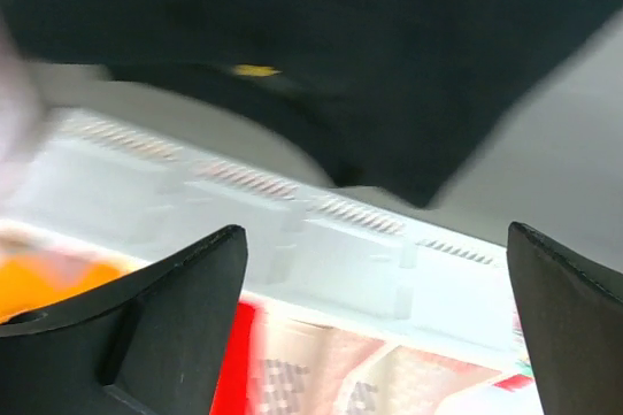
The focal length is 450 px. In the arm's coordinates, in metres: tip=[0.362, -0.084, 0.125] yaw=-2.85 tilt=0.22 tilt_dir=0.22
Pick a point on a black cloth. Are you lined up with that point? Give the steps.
Black cloth: pixel (417, 15)
Where the gripper would land: (416, 78)
Gap right in the picture ~ -0.001 m
Gap up in the picture ~ 0.031 m
Picture right, in the arm's axes = (cos(yaw), sin(yaw)) = (cos(-2.85), sin(-2.85)) = (-0.958, -0.287)
Picture up, in the arm's axes = (-sin(yaw), cos(yaw)) = (0.287, -0.958)
Move = gap right * picture right + gap up * picture up = -0.001 * (-0.958, -0.287) + 0.031 * (0.287, -0.958) = (0.010, -0.029) m
New position = tip + move = (0.362, -0.084) + (0.010, -0.029) = (0.372, -0.113) m
Distance to move = sqrt(0.010**2 + (-0.029)**2) = 0.031 m
Lined up (within 0.02 m)? 0.031 >= 0.02, so no
